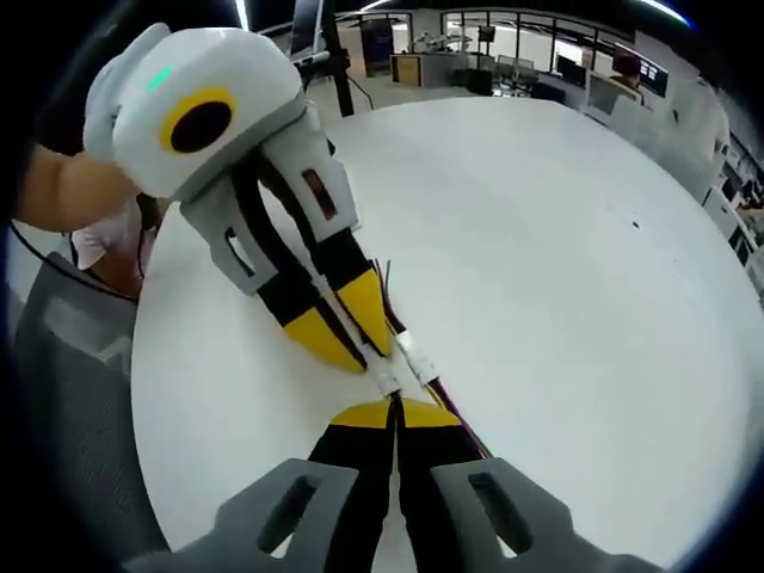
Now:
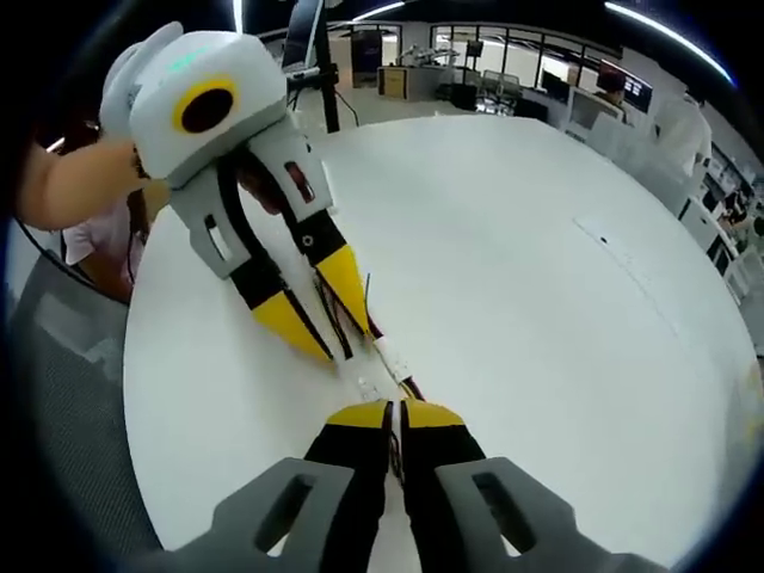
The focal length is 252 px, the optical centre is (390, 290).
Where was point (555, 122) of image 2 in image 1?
[575, 105]
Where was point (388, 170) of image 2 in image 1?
[407, 153]
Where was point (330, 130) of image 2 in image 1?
[344, 115]
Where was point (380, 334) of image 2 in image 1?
[402, 328]
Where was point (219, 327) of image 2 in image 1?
[231, 323]
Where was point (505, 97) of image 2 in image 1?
[521, 82]
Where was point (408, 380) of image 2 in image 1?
[435, 381]
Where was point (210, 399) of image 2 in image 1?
[222, 398]
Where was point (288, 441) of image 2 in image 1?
[302, 444]
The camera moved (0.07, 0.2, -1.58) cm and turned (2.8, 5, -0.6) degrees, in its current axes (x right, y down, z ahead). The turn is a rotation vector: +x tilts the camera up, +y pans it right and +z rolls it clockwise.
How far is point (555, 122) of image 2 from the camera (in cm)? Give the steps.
Same point in image 1: (575, 105)
Lens distortion: too large to triangulate
Depth ≈ 254.6 cm
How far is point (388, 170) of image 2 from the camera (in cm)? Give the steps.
Same point in image 1: (407, 153)
Lens distortion: too large to triangulate
Depth ≈ 32.8 cm
